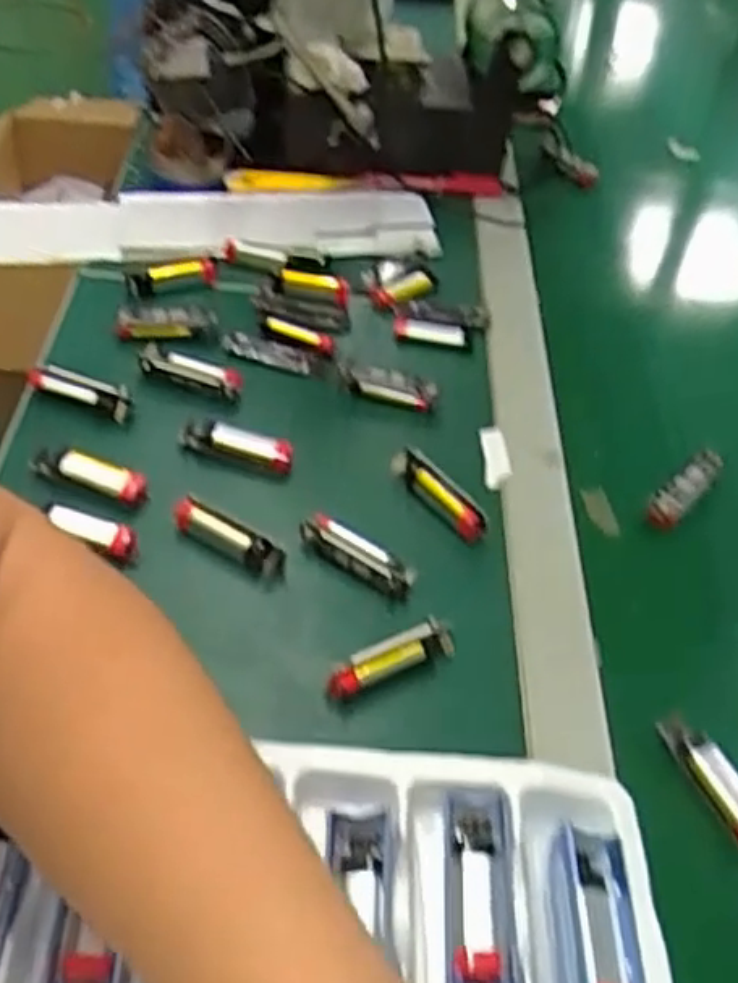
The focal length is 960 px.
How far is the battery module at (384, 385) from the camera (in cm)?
62.0
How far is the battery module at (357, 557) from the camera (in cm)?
52.0
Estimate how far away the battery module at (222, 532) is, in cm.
51.9
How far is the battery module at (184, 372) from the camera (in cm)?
60.8
